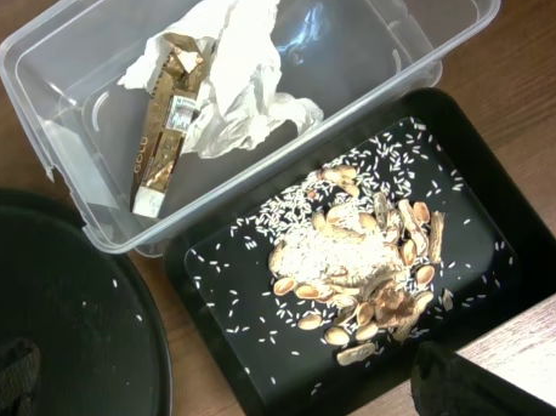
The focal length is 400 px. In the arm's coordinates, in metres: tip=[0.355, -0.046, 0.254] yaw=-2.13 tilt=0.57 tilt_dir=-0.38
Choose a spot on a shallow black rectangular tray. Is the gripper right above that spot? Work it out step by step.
Shallow black rectangular tray: at (298, 392)
Spot straight below the gripper: (258, 293)
Offset right in the image ~ 0.035 m
Offset up in the image ~ -0.083 m
Image right, in the arm's axes = (cos(yaw), sin(yaw)) = (cos(-2.13), sin(-2.13)) = (-0.531, -0.848)
Image up, in the arm's axes = (-sin(yaw), cos(yaw)) = (0.848, -0.531)
Move = offset right * image right + offset up * image up = 0.035 * (-0.531, -0.848) + (-0.083) * (0.848, -0.531) = (-0.089, 0.014) m
Target = tip + move = (0.355, -0.046) + (-0.089, 0.014) = (0.266, -0.032) m
Distance to move = sqrt((-0.089)**2 + 0.014**2) = 0.090 m
Lined up (within 0.02 m)? 0.090 >= 0.02, so no
